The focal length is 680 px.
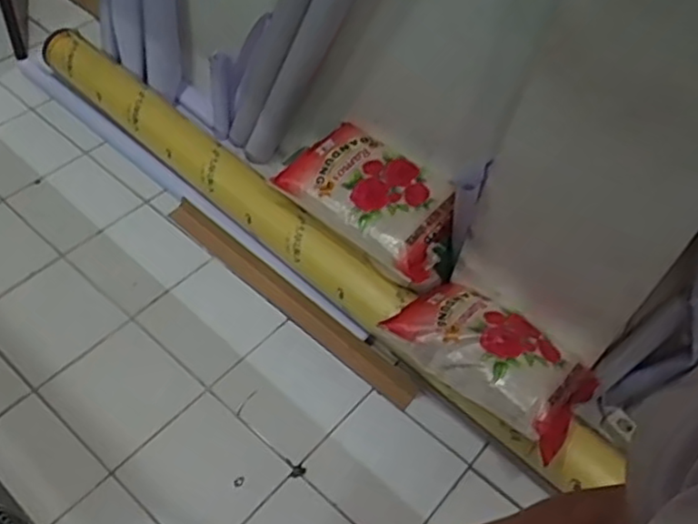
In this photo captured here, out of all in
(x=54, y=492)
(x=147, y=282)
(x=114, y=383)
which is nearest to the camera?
(x=54, y=492)

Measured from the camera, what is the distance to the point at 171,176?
2.10 meters

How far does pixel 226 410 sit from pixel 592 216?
101.0cm

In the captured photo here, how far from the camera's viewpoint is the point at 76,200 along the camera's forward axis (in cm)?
209.8

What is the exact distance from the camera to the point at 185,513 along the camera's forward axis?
1.54 m

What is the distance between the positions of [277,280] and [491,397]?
27.07 inches

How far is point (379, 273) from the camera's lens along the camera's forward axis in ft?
5.97

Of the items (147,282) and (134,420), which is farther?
(147,282)

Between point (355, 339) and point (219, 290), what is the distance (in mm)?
421

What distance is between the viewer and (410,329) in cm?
163.1

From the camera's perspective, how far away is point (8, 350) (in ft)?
5.75

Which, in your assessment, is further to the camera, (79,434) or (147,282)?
(147,282)

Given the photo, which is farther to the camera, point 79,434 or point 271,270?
point 271,270

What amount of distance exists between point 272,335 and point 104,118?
0.98m

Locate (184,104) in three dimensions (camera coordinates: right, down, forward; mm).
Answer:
(-566, -544, 2333)

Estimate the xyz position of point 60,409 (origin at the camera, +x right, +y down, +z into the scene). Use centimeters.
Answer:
(-71.6, 36.7, 166.2)

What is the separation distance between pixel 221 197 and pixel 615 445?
4.212 ft

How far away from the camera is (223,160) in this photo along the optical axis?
2017mm

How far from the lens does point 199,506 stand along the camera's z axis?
61.25 inches

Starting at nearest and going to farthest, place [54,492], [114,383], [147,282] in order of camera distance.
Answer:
1. [54,492]
2. [114,383]
3. [147,282]

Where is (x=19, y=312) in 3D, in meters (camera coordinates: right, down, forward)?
(-0.903, 0.138, 1.829)

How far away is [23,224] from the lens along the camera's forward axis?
6.575 ft

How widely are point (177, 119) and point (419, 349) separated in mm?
1082
